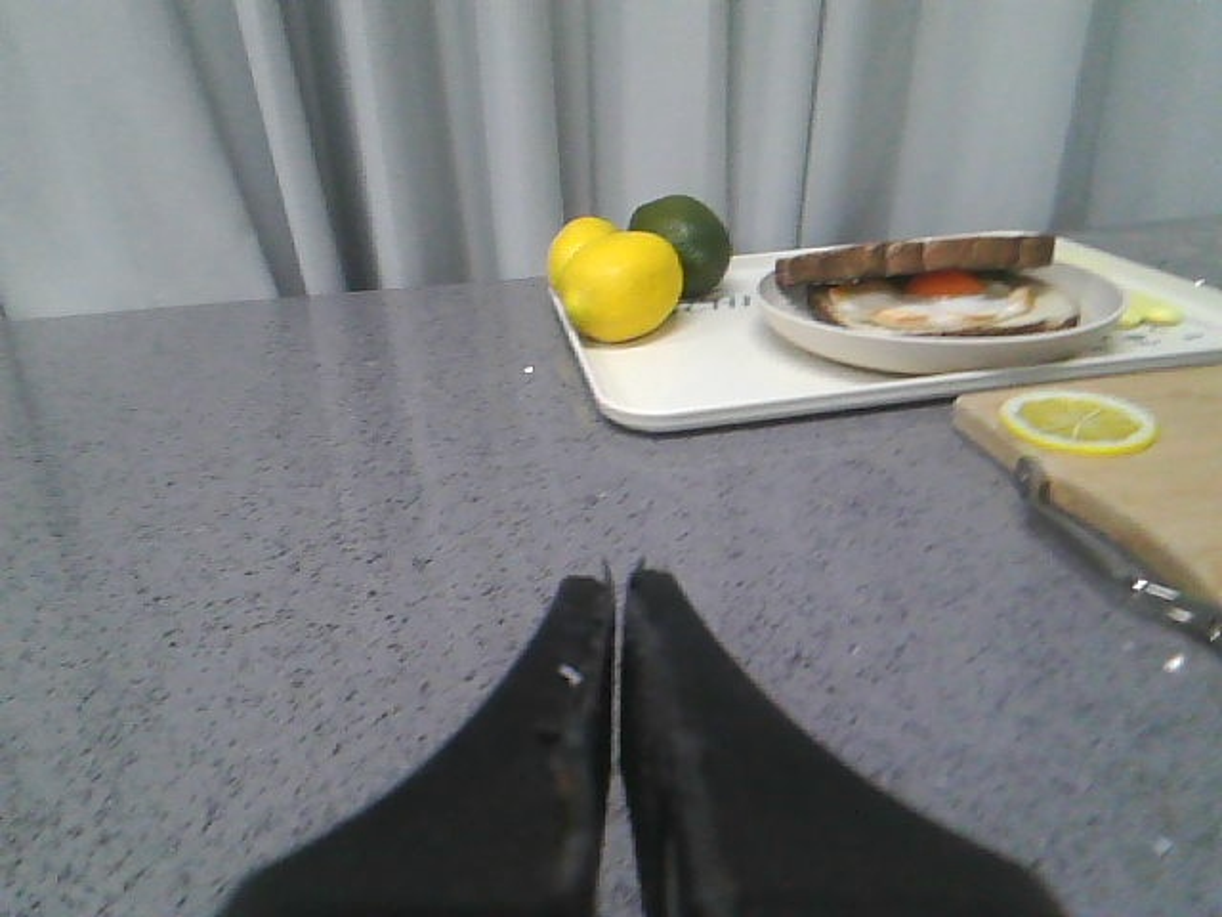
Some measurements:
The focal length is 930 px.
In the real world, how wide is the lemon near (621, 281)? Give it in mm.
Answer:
The real width of the lemon near (621, 281) is roughly 75 millimetres.
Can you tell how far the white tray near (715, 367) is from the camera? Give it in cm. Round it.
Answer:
The distance between the lens and the white tray near (715, 367) is 52 centimetres.
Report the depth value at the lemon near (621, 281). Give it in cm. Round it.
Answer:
From the viewpoint of this photo, the lemon near (621, 281) is 53 centimetres away.
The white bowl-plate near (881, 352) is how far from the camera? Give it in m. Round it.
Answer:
Relative to the camera, the white bowl-plate near (881, 352) sits at a depth of 0.47 metres.
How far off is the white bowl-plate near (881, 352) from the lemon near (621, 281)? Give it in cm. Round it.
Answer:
In the real scene, the lemon near (621, 281) and the white bowl-plate near (881, 352) are separated by 15 centimetres, point to point.
